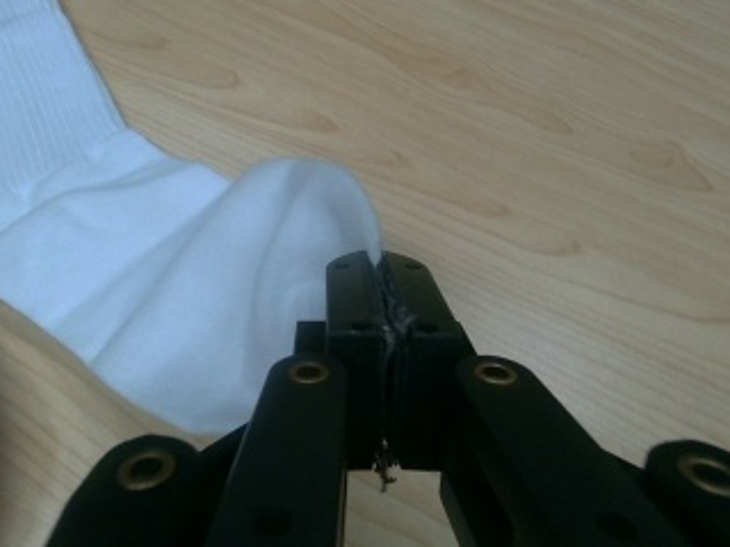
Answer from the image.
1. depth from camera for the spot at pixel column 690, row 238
22.8 cm.
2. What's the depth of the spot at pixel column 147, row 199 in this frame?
19.0 cm.
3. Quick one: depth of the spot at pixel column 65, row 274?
17.5 cm.
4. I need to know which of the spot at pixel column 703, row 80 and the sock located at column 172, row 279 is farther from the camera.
The spot at pixel column 703, row 80.
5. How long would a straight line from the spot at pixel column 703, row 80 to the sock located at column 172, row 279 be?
27.9 cm.
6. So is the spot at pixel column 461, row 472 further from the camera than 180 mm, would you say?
No.
